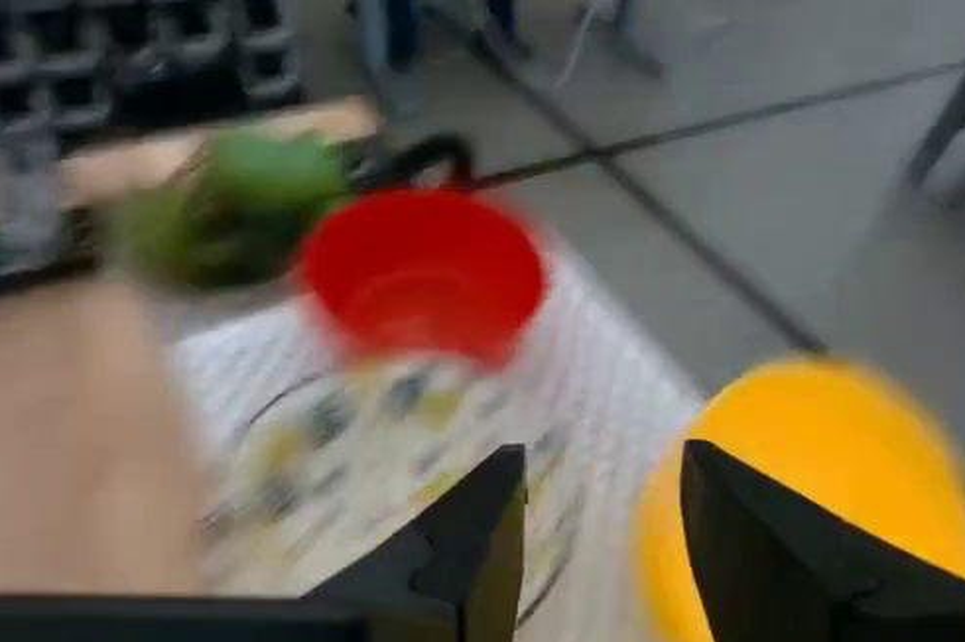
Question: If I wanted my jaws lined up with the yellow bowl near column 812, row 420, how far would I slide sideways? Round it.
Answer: Right 9cm

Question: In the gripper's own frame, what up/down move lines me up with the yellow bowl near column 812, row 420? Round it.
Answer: Down 5cm

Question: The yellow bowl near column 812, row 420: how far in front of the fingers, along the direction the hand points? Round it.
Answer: 12cm

